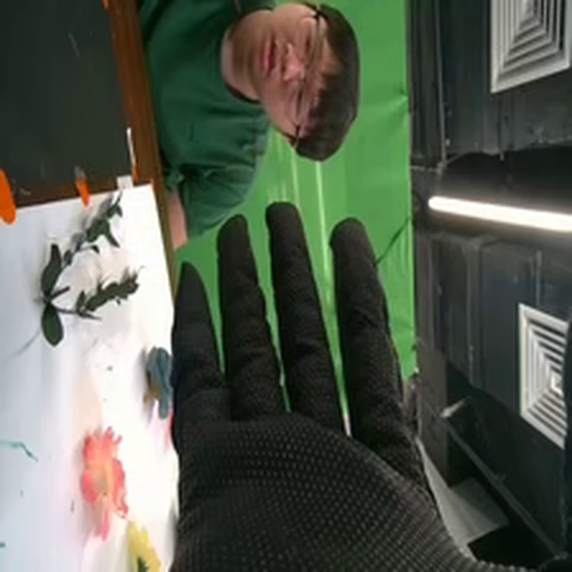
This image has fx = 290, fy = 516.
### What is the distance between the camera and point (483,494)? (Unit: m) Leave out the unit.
2.33

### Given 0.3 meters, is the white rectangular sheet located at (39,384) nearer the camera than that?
Yes.

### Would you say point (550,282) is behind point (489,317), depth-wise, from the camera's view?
No.

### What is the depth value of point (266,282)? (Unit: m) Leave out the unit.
1.48

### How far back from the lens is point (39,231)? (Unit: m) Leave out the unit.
0.18

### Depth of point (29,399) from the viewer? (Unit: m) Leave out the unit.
0.16

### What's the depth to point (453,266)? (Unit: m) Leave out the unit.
2.39

